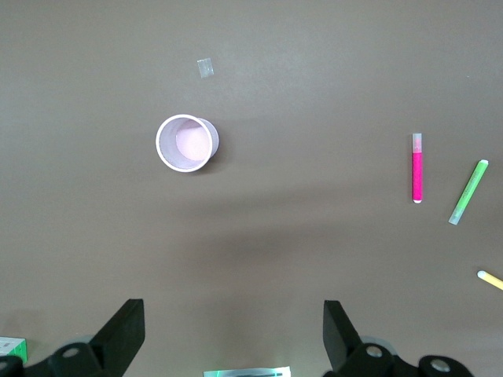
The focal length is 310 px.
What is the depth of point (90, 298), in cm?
64.9
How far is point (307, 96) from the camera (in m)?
0.550
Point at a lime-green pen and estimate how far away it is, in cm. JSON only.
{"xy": [482, 164], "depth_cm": 55.5}
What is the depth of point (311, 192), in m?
0.587
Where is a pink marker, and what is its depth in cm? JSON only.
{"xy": [416, 137], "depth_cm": 55.7}
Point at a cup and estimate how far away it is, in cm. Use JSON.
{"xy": [187, 137], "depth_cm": 56.5}
